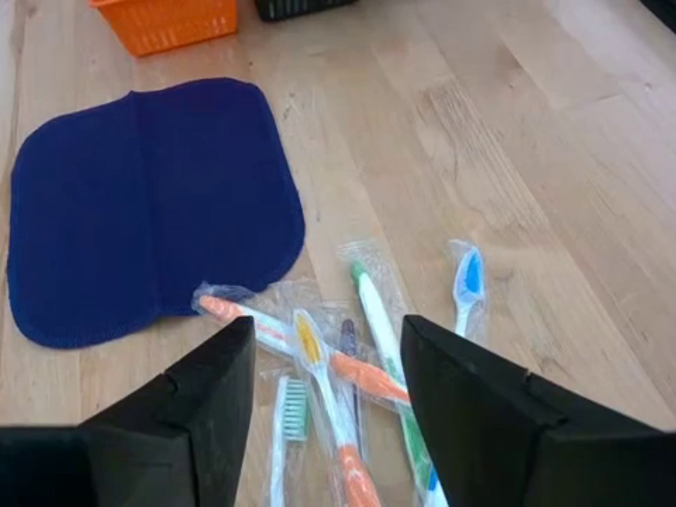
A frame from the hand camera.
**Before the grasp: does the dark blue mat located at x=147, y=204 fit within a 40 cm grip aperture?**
yep

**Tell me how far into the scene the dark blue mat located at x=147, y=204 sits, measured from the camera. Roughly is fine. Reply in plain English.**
Looks like 30 cm.

